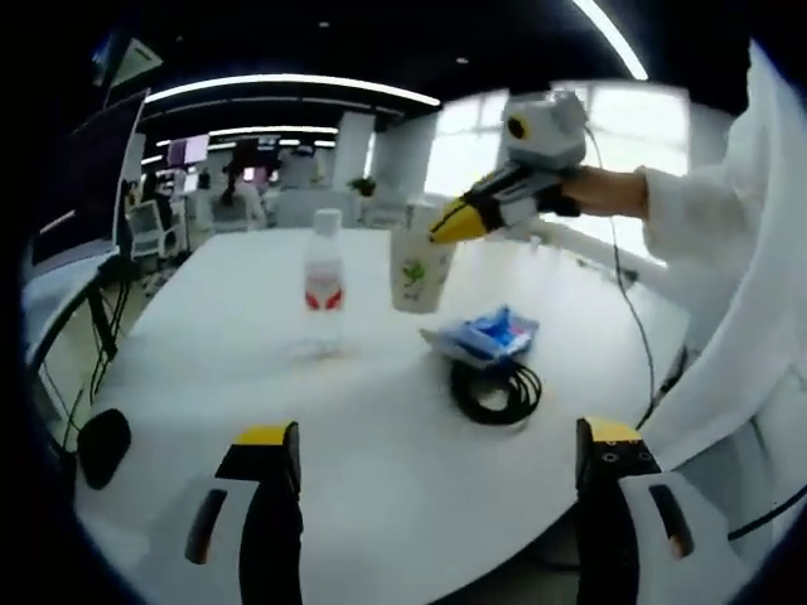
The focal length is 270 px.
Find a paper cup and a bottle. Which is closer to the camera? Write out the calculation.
Paper cup: pixel (419, 261), depth ≈ 25.0 cm
Bottle: pixel (323, 255), depth ≈ 27.9 cm
Depths: 25.0 < 27.9
Closer to the camera: paper cup
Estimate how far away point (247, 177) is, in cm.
236.5
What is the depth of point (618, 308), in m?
0.769
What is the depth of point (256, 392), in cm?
24.1
